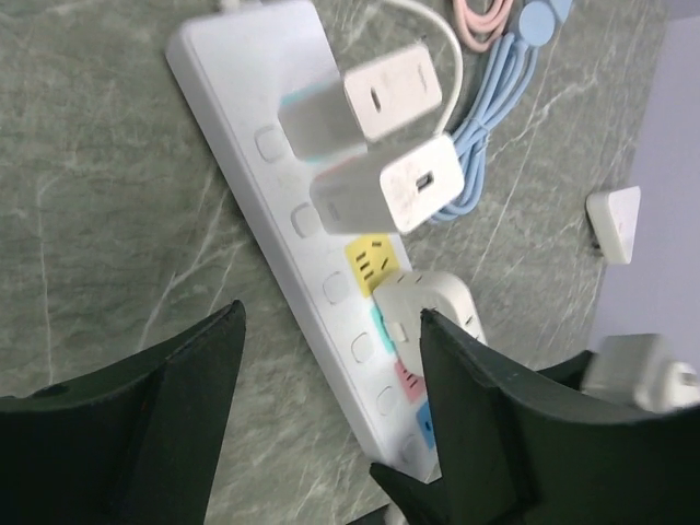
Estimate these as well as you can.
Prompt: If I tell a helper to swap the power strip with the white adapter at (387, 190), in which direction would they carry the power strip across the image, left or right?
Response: Right

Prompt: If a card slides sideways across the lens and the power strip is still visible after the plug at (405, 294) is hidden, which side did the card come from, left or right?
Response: Right

